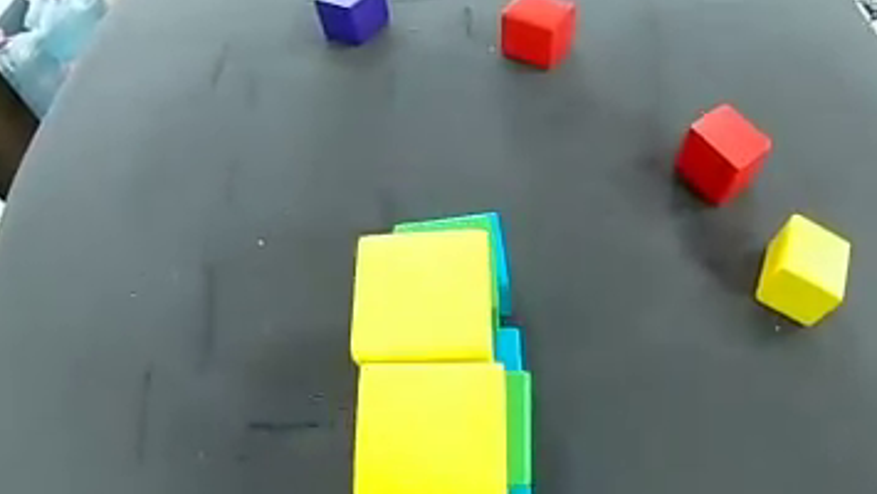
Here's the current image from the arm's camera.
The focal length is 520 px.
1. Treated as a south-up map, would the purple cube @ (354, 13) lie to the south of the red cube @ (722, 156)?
yes
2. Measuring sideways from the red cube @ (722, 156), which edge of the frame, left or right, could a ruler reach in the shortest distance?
right
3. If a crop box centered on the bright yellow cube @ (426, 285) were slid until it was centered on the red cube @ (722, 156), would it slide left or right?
right
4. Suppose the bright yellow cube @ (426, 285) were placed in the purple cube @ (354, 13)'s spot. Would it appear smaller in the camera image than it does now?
yes
